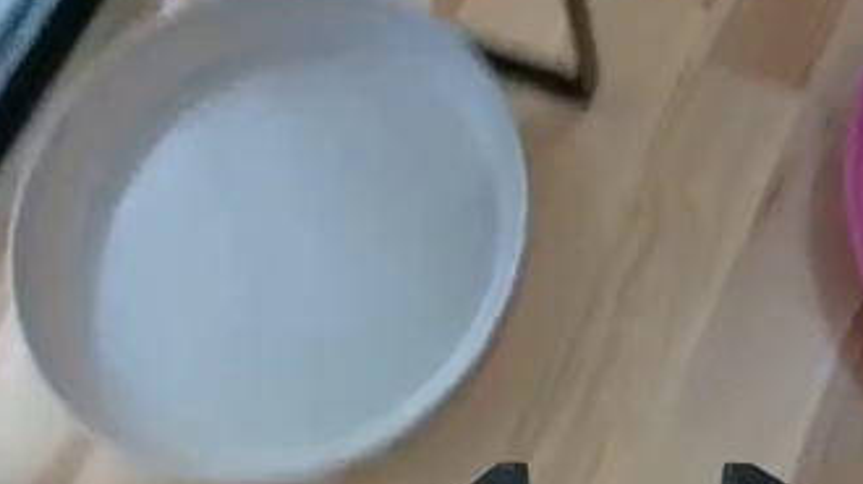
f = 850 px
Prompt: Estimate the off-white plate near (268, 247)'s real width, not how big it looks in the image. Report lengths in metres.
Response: around 0.187 m

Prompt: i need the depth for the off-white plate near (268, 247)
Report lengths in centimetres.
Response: around 31.1 cm

